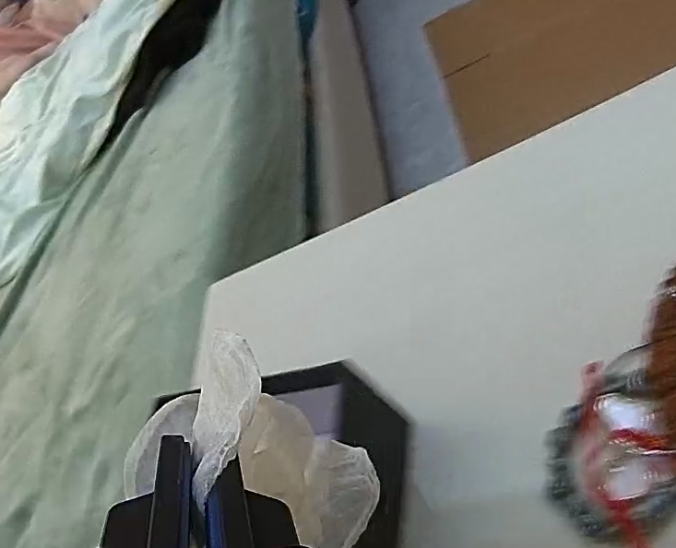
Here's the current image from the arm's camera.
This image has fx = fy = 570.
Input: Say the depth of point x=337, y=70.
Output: Point x=337, y=70 is at a depth of 92.4 cm.
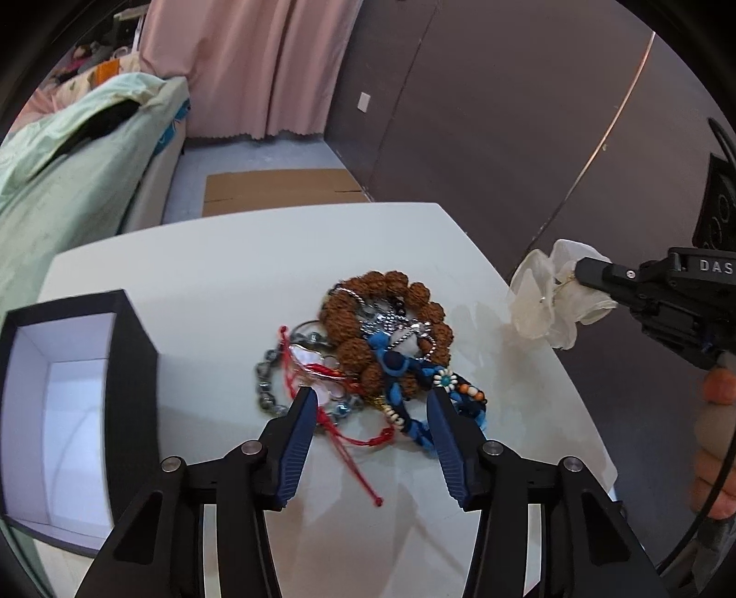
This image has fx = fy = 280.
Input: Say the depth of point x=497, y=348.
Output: Point x=497, y=348 is at a depth of 20.5 cm.
